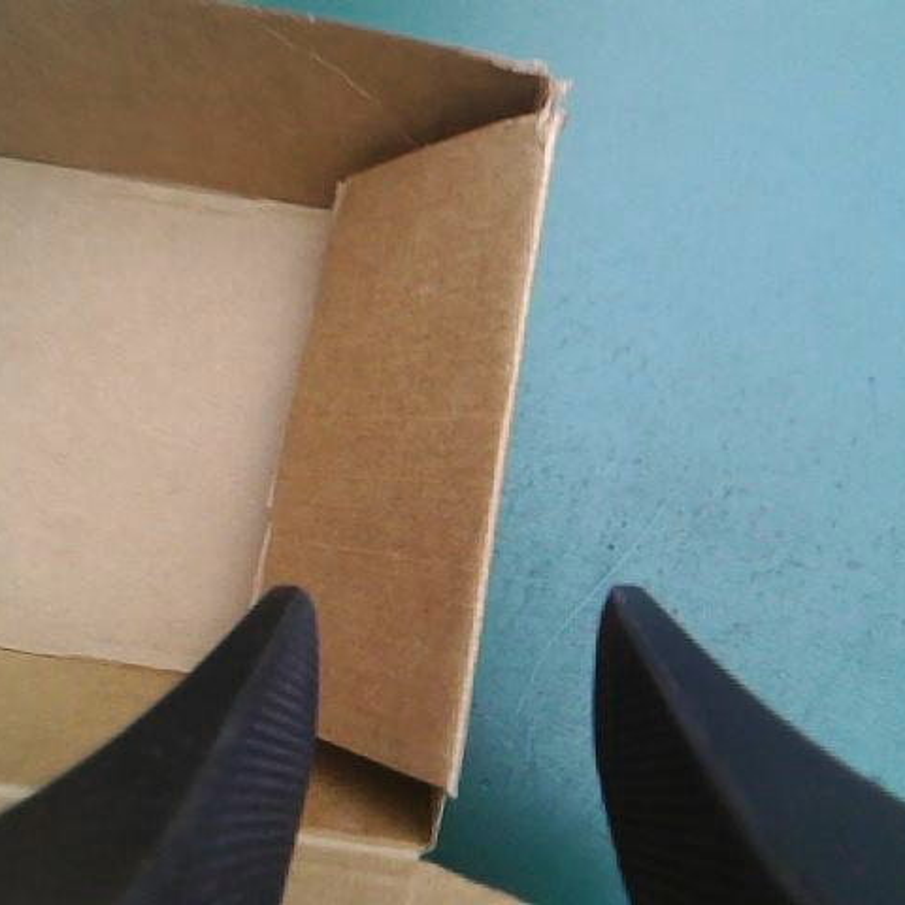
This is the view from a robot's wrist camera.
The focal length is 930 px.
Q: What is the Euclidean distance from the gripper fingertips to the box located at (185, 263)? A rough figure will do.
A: Approximately 26 centimeters.
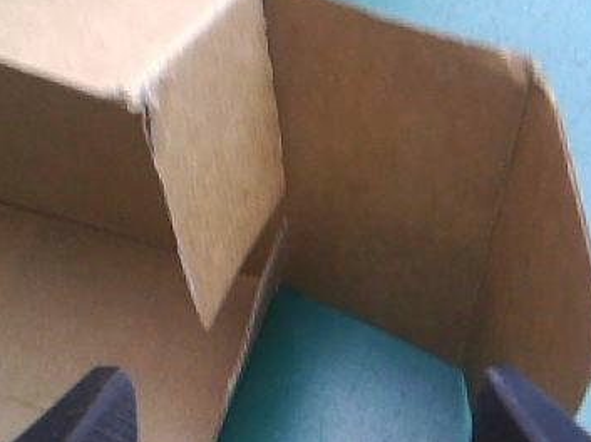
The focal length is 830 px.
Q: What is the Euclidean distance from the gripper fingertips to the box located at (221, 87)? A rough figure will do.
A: Approximately 20 centimeters.
